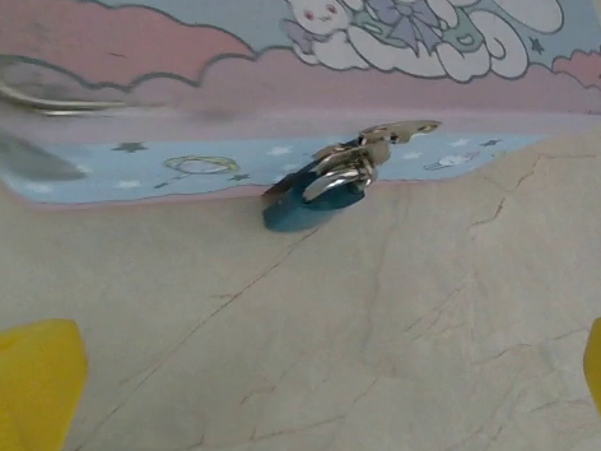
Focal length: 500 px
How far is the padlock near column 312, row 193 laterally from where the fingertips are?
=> left 6 mm
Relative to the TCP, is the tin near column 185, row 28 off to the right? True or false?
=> false
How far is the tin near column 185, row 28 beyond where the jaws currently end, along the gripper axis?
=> 22 mm
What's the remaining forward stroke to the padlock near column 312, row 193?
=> 53 mm
